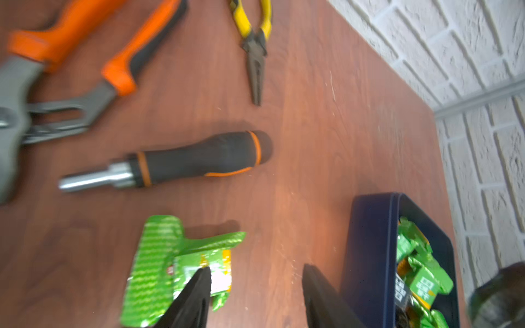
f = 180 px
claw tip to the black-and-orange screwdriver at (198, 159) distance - 0.087 meters
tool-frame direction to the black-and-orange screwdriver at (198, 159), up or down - up
